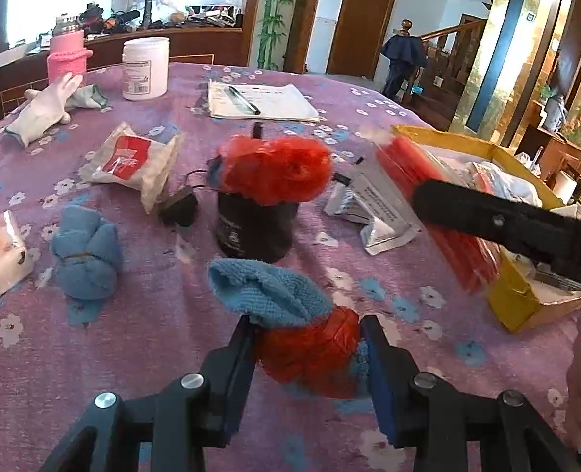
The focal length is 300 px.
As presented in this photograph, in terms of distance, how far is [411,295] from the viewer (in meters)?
0.207

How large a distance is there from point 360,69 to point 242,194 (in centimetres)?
537.2

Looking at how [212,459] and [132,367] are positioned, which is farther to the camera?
[132,367]

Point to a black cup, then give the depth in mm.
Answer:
(256,228), 189 mm

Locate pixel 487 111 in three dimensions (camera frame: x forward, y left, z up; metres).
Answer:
(1.697, -1.400, 0.913)

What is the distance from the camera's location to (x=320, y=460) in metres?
0.116

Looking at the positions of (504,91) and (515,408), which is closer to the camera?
(515,408)

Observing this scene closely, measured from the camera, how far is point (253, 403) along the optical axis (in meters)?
0.136

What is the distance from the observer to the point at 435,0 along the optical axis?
3.506 metres

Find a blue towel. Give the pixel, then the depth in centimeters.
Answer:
(266,289), 10.6 centimeters

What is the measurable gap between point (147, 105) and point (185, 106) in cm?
7.1

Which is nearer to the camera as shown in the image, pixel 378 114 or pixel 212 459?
pixel 212 459

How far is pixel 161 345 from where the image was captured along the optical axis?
0.496 ft

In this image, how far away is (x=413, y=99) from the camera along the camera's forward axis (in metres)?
3.026

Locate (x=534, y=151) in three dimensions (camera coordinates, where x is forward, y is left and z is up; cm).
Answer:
(185.5, -204.6, 74.5)

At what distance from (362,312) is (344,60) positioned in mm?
5229

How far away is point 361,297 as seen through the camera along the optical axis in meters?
0.200

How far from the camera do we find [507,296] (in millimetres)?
188

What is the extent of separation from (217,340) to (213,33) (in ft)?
3.913

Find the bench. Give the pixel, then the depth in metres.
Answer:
(65, 380), 0.119 metres
